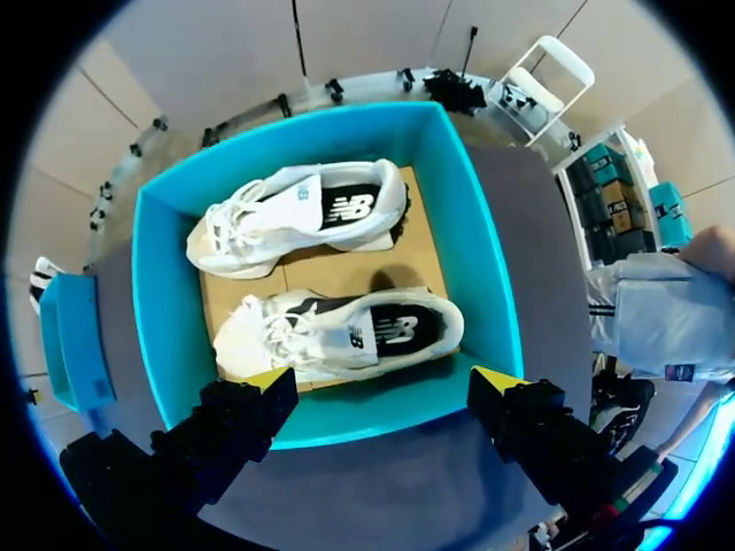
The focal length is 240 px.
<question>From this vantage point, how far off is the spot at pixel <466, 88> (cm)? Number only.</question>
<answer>112.5</answer>
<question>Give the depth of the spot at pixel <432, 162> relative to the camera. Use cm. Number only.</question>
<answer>26.5</answer>
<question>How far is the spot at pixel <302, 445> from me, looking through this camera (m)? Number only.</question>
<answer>0.162</answer>
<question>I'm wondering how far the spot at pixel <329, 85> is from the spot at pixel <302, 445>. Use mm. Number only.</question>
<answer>1705</answer>
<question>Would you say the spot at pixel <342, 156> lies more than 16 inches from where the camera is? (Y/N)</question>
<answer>N</answer>
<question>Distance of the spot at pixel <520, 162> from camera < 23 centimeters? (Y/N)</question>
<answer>N</answer>
